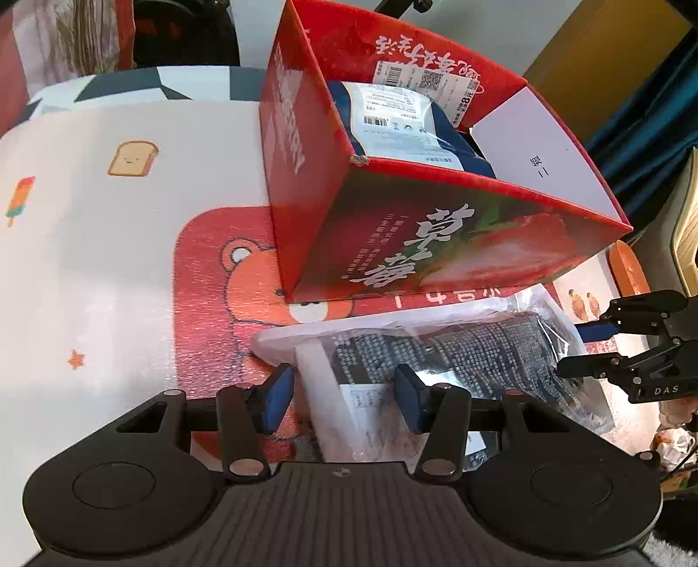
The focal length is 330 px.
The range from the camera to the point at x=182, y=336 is 18.0 centimetres.
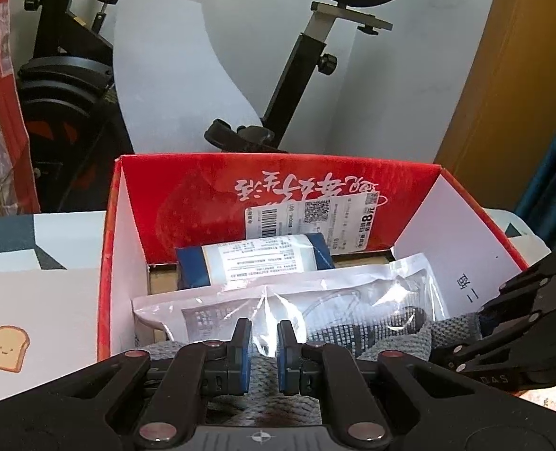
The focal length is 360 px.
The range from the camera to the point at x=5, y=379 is 20.1 centimetres.
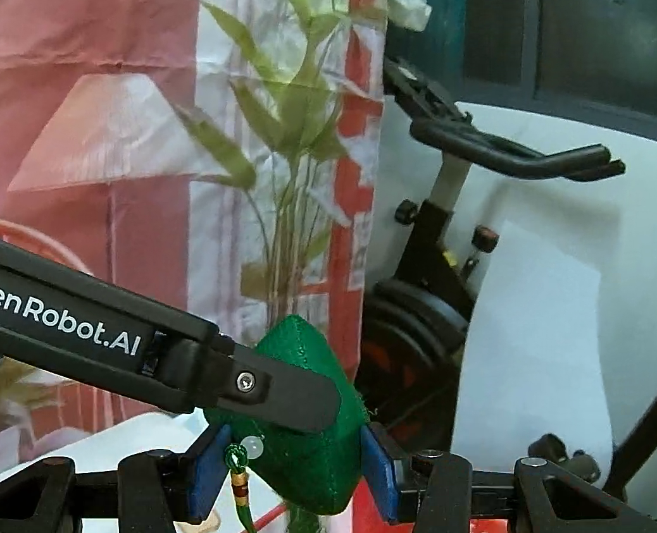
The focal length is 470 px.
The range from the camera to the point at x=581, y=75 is 101.1 centimetres.
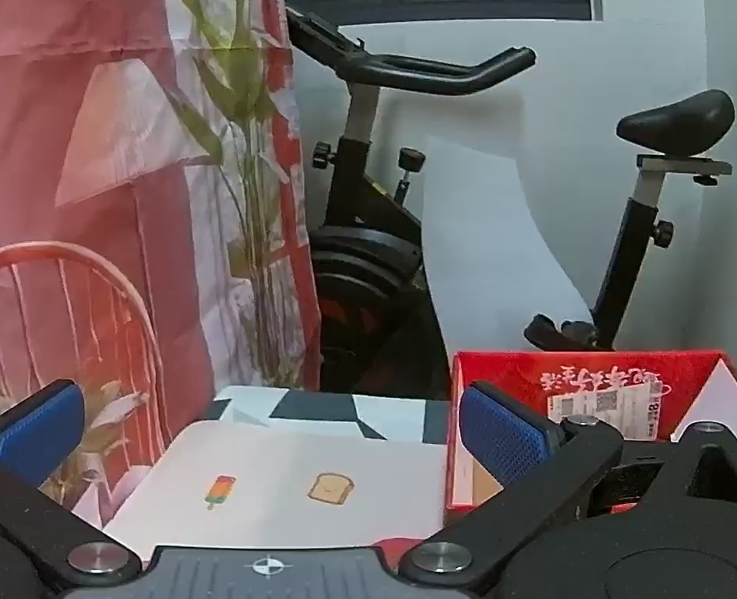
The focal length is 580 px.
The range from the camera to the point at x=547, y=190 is 130.2 centimetres.
